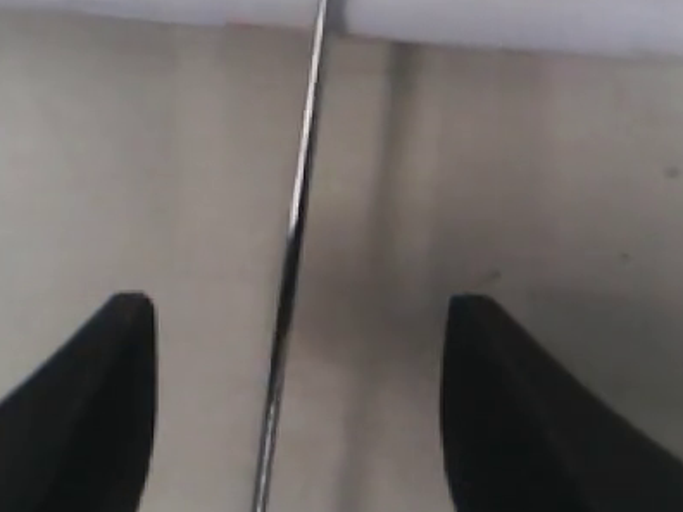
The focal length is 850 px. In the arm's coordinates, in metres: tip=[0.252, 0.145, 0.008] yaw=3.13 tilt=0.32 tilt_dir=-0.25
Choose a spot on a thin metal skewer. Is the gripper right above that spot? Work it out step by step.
Thin metal skewer: at (292, 261)
Where the gripper would land: (352, 273)
Error right in the picture ≈ -0.011 m
Error up in the picture ≈ 0.000 m
Picture right, in the arm's axes = (cos(yaw), sin(yaw)) = (cos(3.13), sin(3.13)) = (-1.000, 0.012)
Picture up, in the arm's axes = (-sin(yaw), cos(yaw)) = (-0.012, -1.000)
Move = error right · picture right + error up · picture up = -0.011 · (-1.000, 0.012) + 0.000 · (-0.012, -1.000) = (0.011, 0.000) m
New position = tip + move = (0.252, 0.145) + (0.011, 0.000) = (0.263, 0.145) m
Distance to move = √(0.011² + 0.000²) = 0.011 m
Lined up (within 0.02 m)? 0.011 < 0.02, so yes
